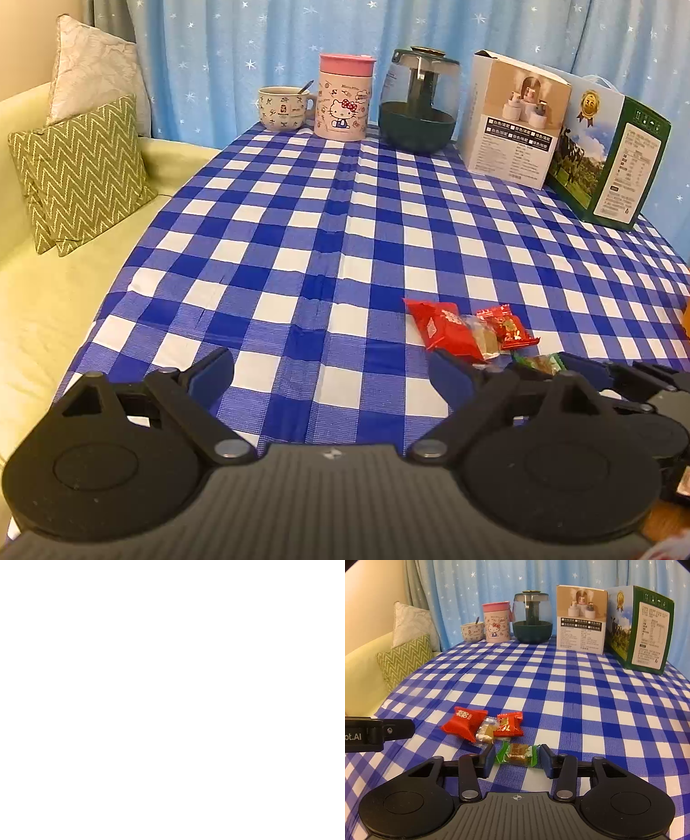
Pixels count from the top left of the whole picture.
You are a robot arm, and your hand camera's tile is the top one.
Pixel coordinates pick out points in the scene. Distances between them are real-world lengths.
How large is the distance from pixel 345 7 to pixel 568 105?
53.1 centimetres

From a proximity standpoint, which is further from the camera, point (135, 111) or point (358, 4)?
point (135, 111)

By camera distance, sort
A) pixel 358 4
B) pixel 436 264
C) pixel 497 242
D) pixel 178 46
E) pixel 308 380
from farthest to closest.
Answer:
pixel 178 46, pixel 358 4, pixel 497 242, pixel 436 264, pixel 308 380

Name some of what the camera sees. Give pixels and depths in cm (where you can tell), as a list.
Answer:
- green candy [540, 364]
- patterned mug [281, 108]: 47.4 cm
- green box [612, 160]: 33.3 cm
- pink cartoon cup [343, 102]: 46.0 cm
- red packet [445, 327]: 20.6 cm
- dark green glass jar [417, 102]

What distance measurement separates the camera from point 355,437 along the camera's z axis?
17.6cm

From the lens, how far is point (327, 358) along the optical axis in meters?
0.214

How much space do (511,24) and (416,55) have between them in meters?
0.319

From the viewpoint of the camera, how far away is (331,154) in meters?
0.445

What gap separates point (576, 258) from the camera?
12.82 inches

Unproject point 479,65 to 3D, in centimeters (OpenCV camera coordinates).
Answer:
(20.4, -31.4, 39.9)

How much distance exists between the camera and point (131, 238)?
786 mm

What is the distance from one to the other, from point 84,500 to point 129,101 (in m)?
1.099

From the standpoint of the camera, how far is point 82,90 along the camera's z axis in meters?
0.637

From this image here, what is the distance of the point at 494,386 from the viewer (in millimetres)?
84

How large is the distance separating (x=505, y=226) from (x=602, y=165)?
0.195m

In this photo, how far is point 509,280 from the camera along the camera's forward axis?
28.7 centimetres

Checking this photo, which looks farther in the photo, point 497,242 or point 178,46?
point 178,46

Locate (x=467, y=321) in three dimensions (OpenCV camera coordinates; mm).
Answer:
(92, 31, 243)
